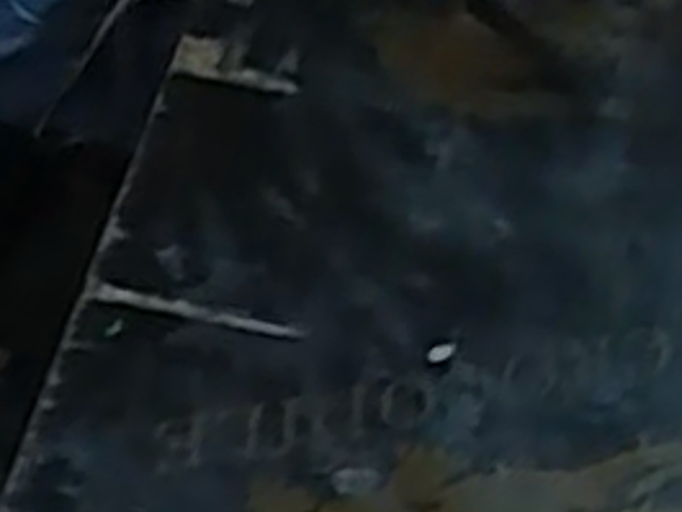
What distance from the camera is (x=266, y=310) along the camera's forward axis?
366 millimetres

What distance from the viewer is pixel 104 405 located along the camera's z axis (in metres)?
0.342

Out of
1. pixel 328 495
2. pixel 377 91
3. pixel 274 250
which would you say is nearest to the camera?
pixel 328 495

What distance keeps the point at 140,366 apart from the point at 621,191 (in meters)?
0.131

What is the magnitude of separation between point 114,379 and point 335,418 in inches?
1.95

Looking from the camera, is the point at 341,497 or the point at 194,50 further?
the point at 194,50

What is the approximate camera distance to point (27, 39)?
2.136 feet

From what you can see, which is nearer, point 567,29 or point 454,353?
point 454,353

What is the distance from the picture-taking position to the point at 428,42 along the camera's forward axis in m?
0.431

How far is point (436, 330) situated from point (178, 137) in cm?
9.0

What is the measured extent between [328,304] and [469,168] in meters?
0.059

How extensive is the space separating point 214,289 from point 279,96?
0.067 m

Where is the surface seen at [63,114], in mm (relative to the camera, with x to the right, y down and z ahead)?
(-117, -59, 668)

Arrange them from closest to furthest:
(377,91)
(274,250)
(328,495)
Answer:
1. (328,495)
2. (274,250)
3. (377,91)

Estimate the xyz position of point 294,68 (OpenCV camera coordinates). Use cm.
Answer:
(-1.2, -4.9, 41.8)

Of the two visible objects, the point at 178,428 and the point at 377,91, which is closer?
the point at 178,428

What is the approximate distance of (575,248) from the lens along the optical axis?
15.14 inches

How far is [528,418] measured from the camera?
354 millimetres

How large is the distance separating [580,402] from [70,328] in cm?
11.6

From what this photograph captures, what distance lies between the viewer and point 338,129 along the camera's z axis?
411mm

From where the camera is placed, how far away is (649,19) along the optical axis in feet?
1.447

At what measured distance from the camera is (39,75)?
655mm

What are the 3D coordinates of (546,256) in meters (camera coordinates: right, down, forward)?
(0.049, 0.000, 0.382)
